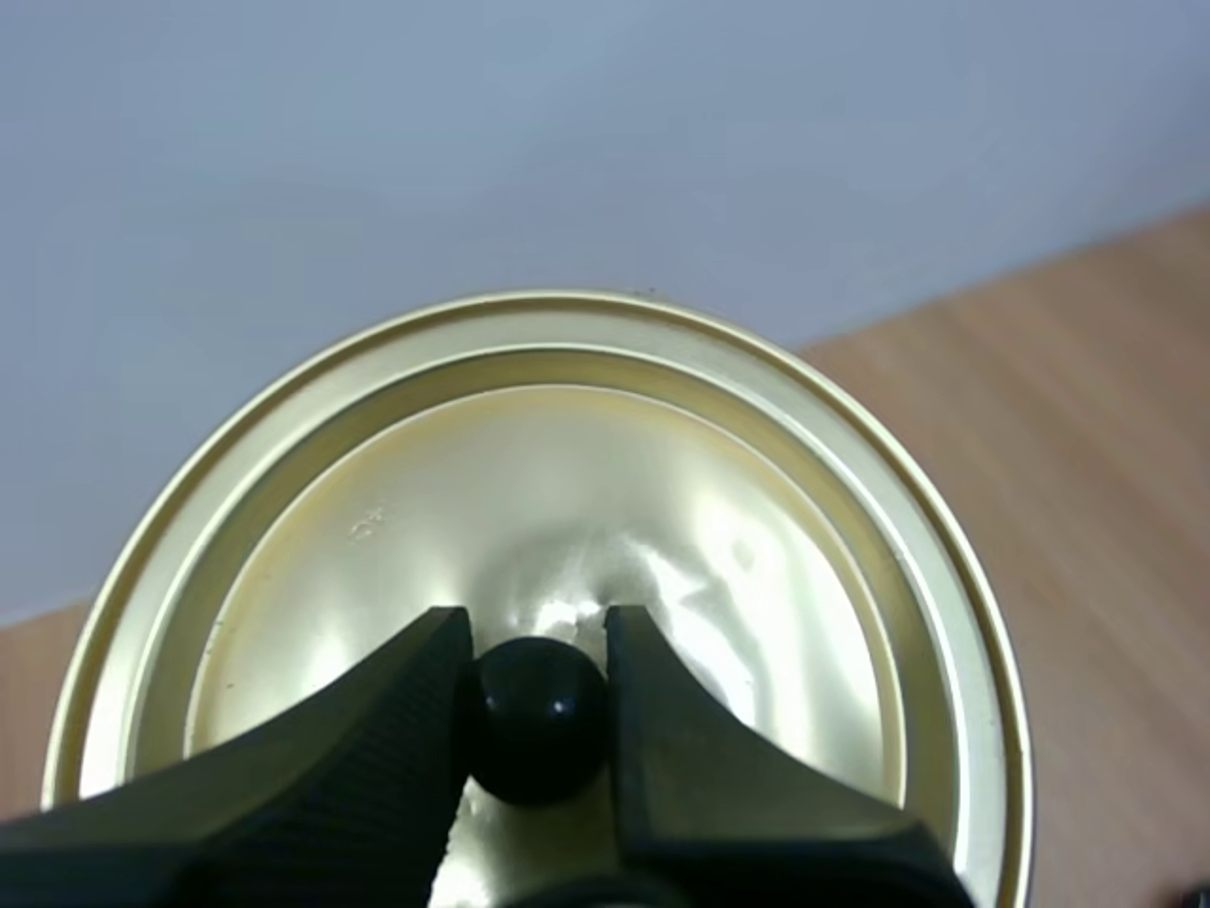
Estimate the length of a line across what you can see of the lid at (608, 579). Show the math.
Physical span ≈ 16.8 cm
Endpoints: (139, 529), (998, 621)
Apparent span = √((998 − 139)² + (621 − 529)²) = 864 px
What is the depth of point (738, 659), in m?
0.150
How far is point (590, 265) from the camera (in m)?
0.317
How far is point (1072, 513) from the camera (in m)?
0.392
